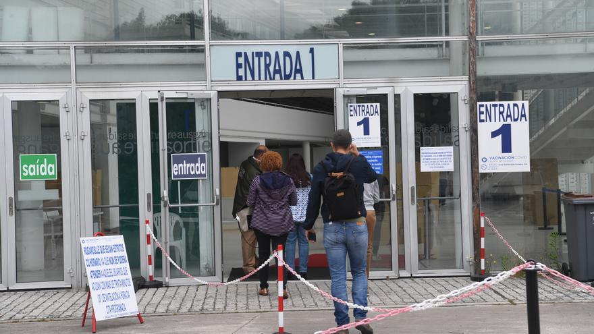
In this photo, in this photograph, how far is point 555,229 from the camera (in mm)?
11117

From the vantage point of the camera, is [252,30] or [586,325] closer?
[586,325]

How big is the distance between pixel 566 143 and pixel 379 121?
8.68 ft

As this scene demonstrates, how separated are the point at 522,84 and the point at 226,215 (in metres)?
14.8

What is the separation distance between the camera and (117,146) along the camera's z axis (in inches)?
426

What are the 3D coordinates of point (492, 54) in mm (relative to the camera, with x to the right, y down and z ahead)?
(2714, -1556, 11133)

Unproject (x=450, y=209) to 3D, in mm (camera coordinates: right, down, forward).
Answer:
(2128, 589, 11109)

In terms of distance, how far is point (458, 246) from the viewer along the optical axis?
11094mm

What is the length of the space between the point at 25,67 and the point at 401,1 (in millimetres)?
5208

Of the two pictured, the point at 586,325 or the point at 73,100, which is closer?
the point at 586,325

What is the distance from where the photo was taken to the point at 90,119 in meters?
10.8

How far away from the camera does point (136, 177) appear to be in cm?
1081

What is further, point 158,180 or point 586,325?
point 158,180

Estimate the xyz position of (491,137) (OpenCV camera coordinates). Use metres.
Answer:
(2.68, -0.40, 11.02)

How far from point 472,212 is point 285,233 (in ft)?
9.56

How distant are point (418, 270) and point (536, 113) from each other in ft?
8.94

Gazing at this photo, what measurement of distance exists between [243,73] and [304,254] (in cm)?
260

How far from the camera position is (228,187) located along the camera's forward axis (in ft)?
84.6

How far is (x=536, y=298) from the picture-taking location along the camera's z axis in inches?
223

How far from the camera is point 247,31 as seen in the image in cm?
1105

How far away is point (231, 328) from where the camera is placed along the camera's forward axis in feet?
26.1
